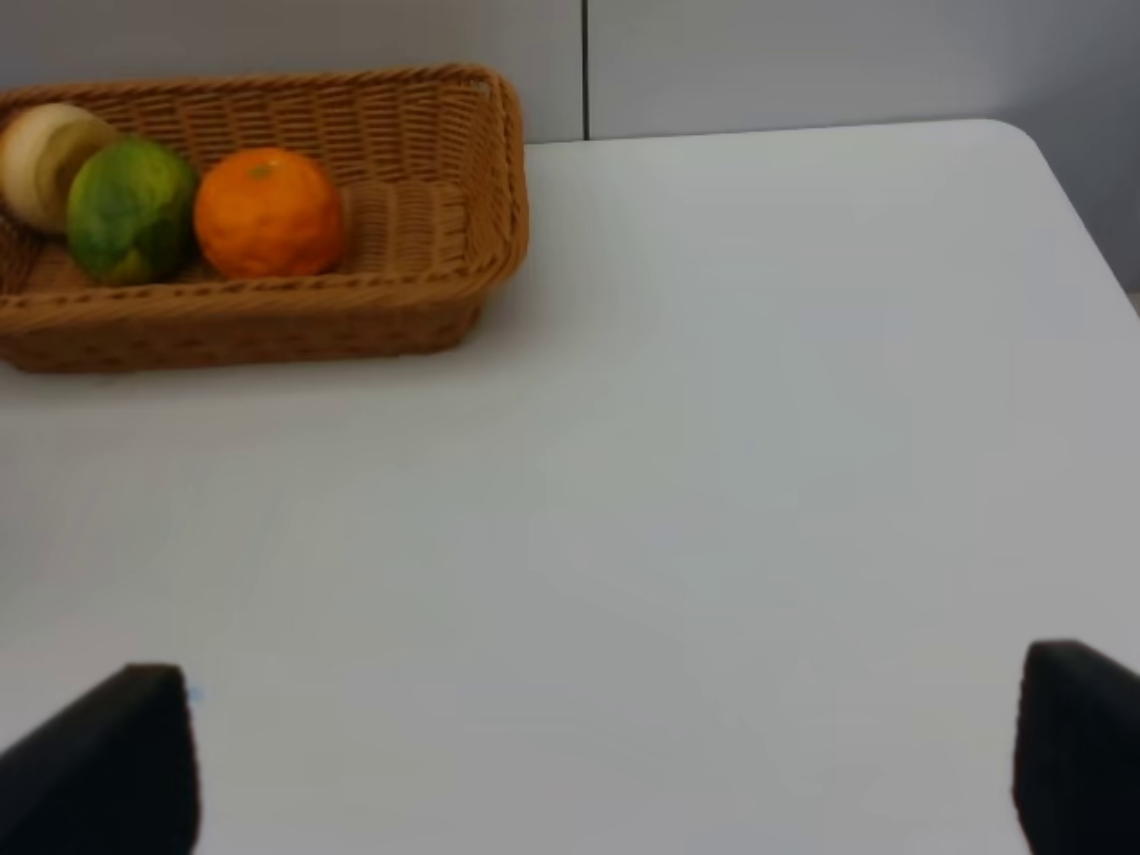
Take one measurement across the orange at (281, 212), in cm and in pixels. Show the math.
True span ≈ 7.0 cm
Edges: (195, 212), (341, 212)
Apparent span = 341 - 195 = 146 px
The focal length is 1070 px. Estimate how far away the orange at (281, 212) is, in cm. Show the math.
Depth = focal length × true span / apparent span = 1070 × 7.0 / 146 = 51.3 cm
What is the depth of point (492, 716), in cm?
40.9
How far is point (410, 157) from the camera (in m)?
0.623
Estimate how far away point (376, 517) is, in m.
0.477
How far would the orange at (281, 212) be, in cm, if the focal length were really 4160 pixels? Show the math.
Depth = focal length × true span / apparent span = 4160 × 7.0 / 146 = 199.5 cm
